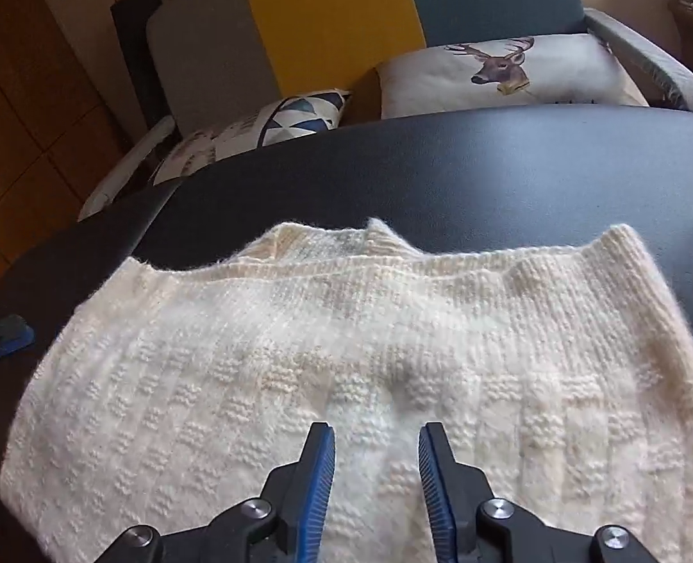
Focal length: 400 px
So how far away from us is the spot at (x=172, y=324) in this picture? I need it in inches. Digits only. 9.4
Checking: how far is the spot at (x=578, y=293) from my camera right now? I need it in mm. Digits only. 161
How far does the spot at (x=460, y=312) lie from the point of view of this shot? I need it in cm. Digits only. 18.0
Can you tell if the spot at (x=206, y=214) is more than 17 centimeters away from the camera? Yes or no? Yes
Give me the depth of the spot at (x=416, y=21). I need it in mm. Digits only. 735
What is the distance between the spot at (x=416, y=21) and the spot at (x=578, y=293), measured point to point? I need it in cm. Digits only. 82.6
